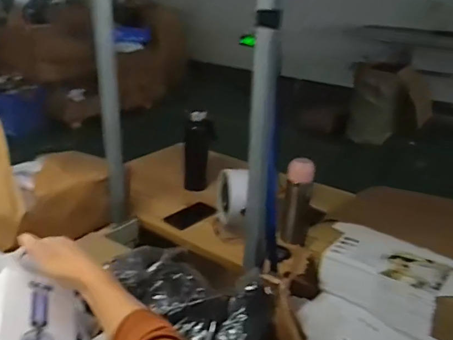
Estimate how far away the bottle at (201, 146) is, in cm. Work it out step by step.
Edges: (202, 110), (194, 191)
Actual size parallel to the image plane ≈ 26.2 cm
Size in the image = √((202 − 194)² + (191 − 110)²) = 81 px
Focal length ≈ 440 px
Depth = focal length × actual size / size in the image = 440 × 26.2 / 81 = 142.3 cm
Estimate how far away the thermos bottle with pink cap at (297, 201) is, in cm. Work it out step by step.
Edges: (302, 157), (291, 244)
Actual size parallel to the image plane ≈ 22.1 cm
Size in the image = √((302 − 291)² + (244 − 157)²) = 88 px
Depth = focal length × actual size / size in the image = 440 × 22.1 / 88 = 110.5 cm
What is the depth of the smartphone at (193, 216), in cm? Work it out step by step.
Edges: (163, 219), (216, 210)
Actual size parallel to the image plane ≈ 16.1 cm
Size in the image = √((216 − 163)² + (219 − 210)²) = 54 px
Depth = focal length × actual size / size in the image = 440 × 16.1 / 54 = 131.2 cm
